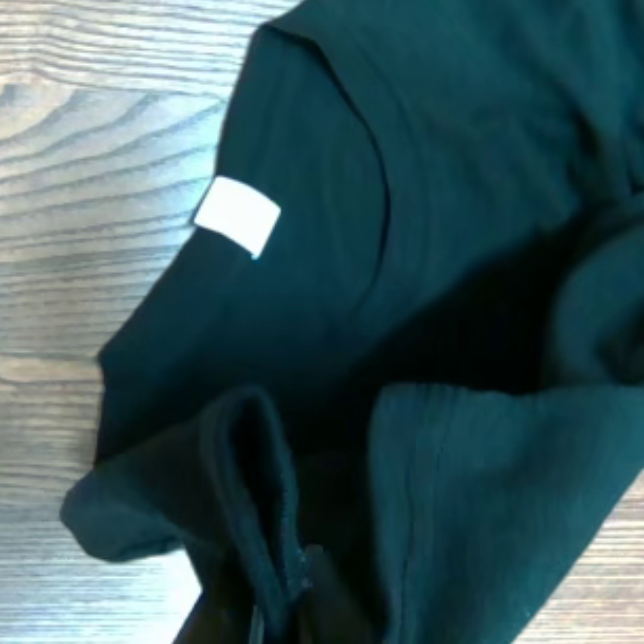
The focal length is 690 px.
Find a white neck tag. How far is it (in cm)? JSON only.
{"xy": [235, 212], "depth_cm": 31.8}
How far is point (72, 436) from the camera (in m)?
0.321
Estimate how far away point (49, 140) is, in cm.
30.8
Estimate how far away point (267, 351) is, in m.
0.324
